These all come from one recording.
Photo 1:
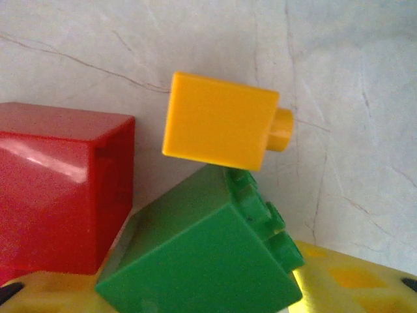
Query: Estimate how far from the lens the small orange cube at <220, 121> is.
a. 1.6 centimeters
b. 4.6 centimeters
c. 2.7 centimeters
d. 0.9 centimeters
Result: b
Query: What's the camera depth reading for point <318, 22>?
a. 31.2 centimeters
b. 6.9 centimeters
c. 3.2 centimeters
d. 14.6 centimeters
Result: b
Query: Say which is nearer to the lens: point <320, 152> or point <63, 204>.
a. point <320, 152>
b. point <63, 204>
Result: b
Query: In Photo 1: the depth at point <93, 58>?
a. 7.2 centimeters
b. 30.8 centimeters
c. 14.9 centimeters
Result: a
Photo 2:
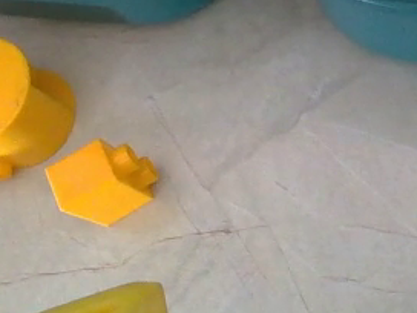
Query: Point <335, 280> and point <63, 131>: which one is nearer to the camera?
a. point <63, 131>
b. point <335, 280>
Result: b
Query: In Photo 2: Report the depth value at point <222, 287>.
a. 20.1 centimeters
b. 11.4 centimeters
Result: a
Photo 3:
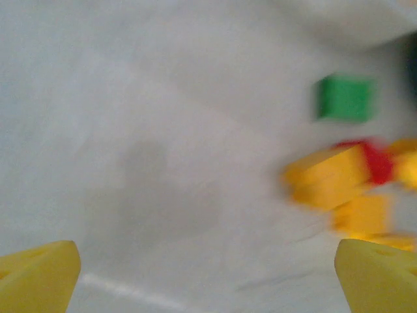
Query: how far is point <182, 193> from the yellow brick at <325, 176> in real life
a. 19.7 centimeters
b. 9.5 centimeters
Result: b
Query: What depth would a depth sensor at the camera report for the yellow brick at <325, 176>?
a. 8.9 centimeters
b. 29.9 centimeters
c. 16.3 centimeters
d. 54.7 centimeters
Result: c
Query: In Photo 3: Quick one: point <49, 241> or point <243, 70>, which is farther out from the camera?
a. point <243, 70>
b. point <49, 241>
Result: a
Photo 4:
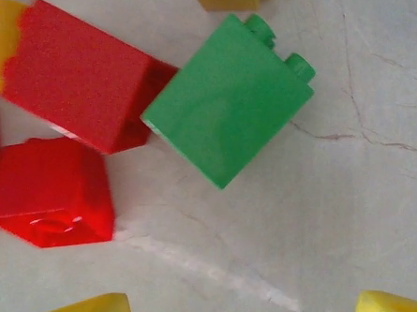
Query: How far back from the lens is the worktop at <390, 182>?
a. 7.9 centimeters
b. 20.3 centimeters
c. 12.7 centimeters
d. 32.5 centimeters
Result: c
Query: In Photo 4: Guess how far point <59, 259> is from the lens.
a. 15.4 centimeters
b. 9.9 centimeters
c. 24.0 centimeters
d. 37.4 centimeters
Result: a
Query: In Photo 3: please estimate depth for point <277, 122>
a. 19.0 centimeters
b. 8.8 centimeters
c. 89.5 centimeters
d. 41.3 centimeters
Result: a
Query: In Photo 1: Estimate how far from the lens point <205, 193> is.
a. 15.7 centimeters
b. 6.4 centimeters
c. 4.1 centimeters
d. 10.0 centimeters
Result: b
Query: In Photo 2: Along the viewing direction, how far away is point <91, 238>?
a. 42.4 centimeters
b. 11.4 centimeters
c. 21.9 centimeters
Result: c
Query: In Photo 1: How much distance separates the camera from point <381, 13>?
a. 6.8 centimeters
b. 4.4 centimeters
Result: a
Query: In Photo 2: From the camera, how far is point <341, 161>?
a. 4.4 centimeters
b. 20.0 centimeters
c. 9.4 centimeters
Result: b
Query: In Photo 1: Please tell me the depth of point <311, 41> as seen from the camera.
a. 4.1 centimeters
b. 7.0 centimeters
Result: b
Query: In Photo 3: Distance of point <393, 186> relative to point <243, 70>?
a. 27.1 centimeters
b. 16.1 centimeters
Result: b
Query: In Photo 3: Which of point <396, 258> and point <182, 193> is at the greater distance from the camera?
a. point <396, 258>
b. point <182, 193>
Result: b
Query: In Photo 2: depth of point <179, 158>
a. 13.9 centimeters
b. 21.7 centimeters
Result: b
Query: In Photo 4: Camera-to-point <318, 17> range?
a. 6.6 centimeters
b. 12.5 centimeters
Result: b
